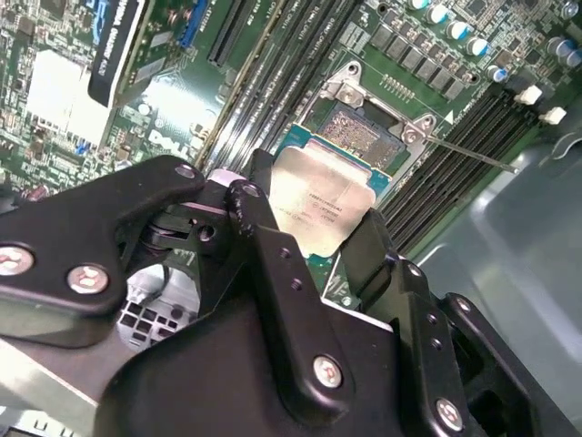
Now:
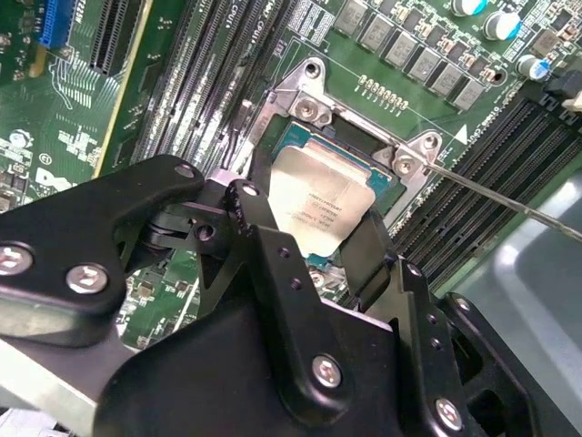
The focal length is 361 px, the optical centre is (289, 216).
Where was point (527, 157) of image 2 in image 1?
[493, 134]
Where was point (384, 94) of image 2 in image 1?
[399, 87]
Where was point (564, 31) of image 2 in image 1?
[516, 51]
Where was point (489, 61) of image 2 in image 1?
[468, 68]
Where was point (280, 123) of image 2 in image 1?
[328, 104]
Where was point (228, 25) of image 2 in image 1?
[300, 37]
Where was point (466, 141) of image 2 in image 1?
[452, 122]
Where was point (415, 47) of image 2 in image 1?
[420, 57]
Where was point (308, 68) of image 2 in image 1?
[350, 68]
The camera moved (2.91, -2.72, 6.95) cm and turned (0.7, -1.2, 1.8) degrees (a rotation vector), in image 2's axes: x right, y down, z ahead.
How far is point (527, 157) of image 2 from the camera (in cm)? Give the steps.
In image 1: (493, 134)
Lens distortion: small
With the camera's turn undone = (493, 134) rotated by (-0.7, 1.2, -1.8) degrees = (500, 131)
Parallax in x = 500 - 527 = -27 px
Pixels from centre = 500 - 289 = 211 px
Depth = (focal length * move right - pixels from centre * move ahead) / parallax = (361 * 2.91 - 211 * 6.95) / (-27) = (1050.51 - 1466.45) / (-27) = -415.94 / (-27) = 15.4 cm
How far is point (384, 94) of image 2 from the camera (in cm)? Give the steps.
In image 1: (399, 87)
Lens distortion: small
With the camera's turn undone = (399, 87) rotated by (-0.7, 1.2, -1.8) degrees = (403, 88)
Parallax in x = 403 - 384 = 19 px
Pixels from centre = 403 - 289 = 114 px
Depth = (focal length * move right - pixels from centre * move ahead) / parallax = (361 * 2.91 - 114 * 6.95) / 19 = (1050.51 - 792.3) / 19 = 258.21 / 19 = 13.6 cm
